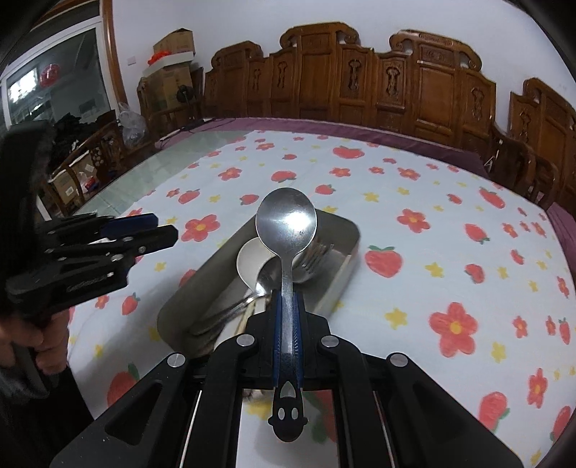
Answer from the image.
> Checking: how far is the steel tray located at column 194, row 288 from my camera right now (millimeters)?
206 millimeters
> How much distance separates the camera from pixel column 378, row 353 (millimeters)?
180 millimeters
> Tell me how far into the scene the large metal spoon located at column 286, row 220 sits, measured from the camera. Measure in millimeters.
151 millimeters
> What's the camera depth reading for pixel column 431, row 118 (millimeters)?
829 millimeters
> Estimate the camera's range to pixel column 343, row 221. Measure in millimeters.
240 millimeters
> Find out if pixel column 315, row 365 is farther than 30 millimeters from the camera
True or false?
True
